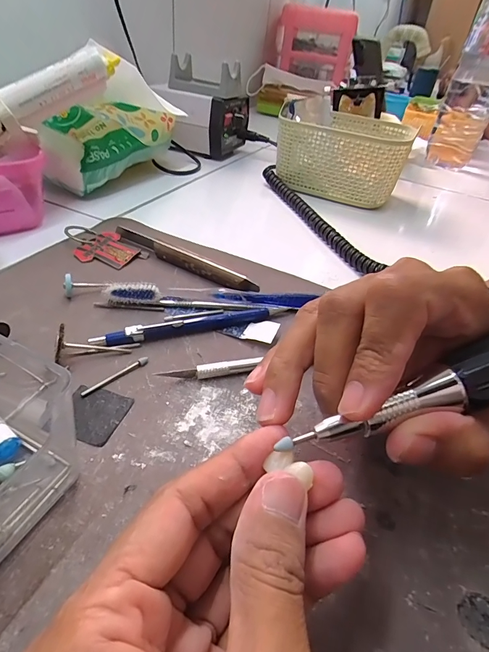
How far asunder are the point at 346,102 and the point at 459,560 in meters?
0.665

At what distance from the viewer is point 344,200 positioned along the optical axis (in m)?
0.467

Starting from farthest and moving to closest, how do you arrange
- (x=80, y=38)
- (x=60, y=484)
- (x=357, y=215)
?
(x=80, y=38), (x=357, y=215), (x=60, y=484)

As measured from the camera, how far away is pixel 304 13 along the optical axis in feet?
2.888

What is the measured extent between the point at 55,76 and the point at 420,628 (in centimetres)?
42.8

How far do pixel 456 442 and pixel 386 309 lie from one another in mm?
50

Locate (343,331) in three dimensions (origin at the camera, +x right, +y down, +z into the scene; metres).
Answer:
(0.035, 0.002, 0.130)

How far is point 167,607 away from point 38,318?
20.8 centimetres

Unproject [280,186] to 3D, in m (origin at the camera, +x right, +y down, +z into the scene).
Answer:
(0.046, -0.177, 0.466)

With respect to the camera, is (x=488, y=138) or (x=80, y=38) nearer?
(x=80, y=38)

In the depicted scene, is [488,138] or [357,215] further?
[488,138]

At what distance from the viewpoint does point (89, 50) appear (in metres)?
0.317

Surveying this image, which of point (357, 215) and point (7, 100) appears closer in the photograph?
point (7, 100)

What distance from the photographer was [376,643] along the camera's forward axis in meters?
0.132

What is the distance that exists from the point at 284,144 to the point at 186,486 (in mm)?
450

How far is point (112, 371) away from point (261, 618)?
160 mm

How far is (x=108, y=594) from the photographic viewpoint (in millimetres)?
87

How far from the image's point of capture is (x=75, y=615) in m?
0.084

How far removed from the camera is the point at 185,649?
101 millimetres

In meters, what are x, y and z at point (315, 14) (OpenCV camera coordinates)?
(0.167, -0.728, 0.859)

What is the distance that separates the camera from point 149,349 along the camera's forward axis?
23.4 centimetres

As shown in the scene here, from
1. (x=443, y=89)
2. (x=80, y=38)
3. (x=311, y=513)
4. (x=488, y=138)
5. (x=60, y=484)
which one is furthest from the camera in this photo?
(x=443, y=89)

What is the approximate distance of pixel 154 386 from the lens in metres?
0.212
